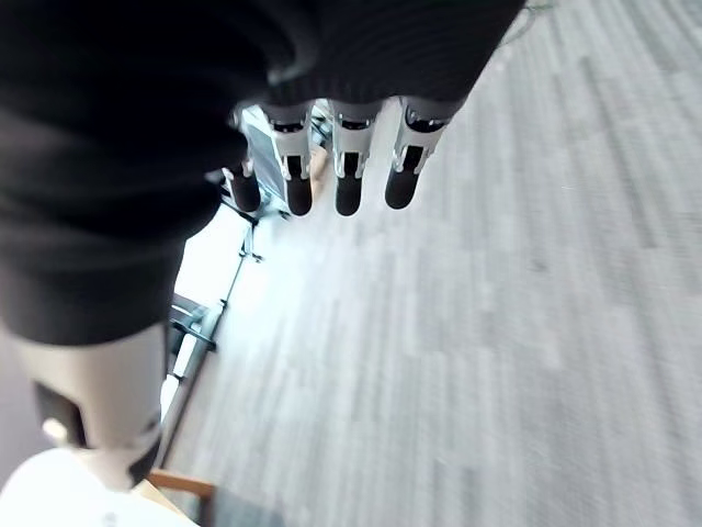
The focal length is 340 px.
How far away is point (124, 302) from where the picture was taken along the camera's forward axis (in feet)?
0.24

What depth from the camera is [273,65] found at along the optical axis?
0.06 meters

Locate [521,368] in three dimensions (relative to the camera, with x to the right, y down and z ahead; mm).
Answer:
(380, 181, 734)

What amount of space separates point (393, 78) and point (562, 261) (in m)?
0.84

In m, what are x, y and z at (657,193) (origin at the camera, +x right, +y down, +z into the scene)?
(0.628, -0.179, 0.686)

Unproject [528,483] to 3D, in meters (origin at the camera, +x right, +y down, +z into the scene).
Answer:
(0.339, 0.368, 0.632)

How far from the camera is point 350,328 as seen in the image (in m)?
1.28

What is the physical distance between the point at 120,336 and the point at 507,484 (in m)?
0.78

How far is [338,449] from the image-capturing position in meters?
1.06

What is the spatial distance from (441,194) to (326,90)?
1228mm

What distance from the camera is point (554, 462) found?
61.7 centimetres

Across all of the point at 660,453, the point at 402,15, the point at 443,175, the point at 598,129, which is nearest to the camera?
the point at 402,15

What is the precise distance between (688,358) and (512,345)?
284mm

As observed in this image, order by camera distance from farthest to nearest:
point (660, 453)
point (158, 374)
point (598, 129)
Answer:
point (598, 129), point (660, 453), point (158, 374)

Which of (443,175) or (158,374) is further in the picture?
(443,175)

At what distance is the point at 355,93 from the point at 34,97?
57 millimetres

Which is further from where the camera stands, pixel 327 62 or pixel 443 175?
pixel 443 175

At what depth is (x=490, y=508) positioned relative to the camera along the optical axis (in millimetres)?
659

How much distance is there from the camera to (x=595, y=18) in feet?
3.37

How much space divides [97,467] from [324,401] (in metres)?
1.15

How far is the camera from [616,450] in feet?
1.84

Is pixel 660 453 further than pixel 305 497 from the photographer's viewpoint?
No

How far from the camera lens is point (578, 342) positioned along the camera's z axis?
67.3 cm
